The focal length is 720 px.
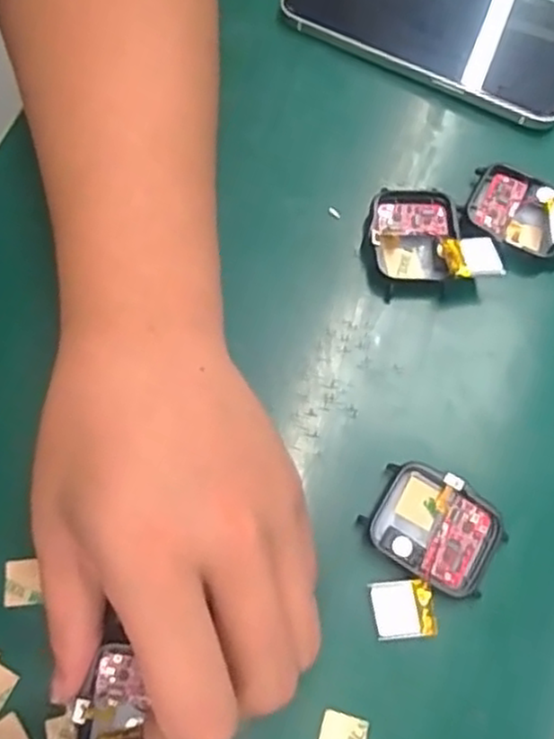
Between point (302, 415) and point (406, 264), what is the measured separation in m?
0.081

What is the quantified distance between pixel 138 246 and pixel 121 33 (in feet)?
0.284

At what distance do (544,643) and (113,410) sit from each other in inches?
6.69

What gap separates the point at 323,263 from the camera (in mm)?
311

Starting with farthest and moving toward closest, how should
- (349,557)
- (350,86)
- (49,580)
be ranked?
(350,86) → (349,557) → (49,580)

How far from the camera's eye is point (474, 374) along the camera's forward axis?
0.300 metres

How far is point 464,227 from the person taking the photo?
304 mm

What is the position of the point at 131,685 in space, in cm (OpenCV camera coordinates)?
(-4.9, 10.6, 25.1)

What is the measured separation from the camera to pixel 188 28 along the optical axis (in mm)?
279

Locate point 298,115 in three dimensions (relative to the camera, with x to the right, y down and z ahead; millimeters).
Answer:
(10, -120, 328)

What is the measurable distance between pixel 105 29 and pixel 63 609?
20.8 centimetres

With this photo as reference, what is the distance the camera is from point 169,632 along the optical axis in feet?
0.641

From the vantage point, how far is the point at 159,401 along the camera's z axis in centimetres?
22.8

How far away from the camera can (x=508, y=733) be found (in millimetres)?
257

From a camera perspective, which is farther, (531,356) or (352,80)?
(352,80)

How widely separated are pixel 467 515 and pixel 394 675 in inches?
2.42

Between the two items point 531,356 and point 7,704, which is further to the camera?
point 531,356

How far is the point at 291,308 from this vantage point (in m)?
0.304

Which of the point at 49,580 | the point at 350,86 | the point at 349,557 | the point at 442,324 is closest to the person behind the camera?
the point at 49,580

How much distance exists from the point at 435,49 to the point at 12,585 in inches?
11.63

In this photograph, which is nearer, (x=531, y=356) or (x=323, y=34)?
(x=531, y=356)

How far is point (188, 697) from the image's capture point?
7.62 inches

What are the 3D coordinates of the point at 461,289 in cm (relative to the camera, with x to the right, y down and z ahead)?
(7.7, -3.4, 30.1)
